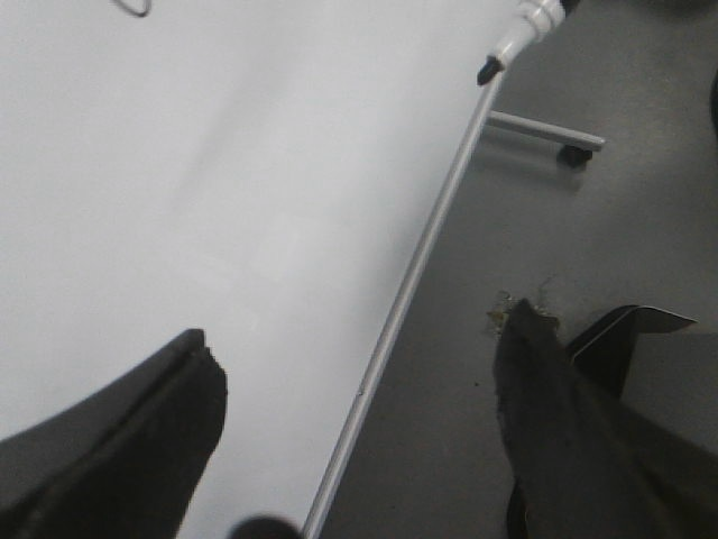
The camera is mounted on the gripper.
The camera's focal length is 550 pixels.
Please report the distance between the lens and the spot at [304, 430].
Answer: Maybe 15.5 inches.
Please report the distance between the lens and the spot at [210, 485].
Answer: Maybe 13.6 inches.
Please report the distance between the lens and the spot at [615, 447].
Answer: Maybe 2.9 inches.
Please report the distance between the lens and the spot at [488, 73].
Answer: Maybe 7.1 inches.
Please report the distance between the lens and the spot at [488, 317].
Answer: Maybe 43.8 inches.
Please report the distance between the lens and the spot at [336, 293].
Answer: Maybe 15.8 inches.
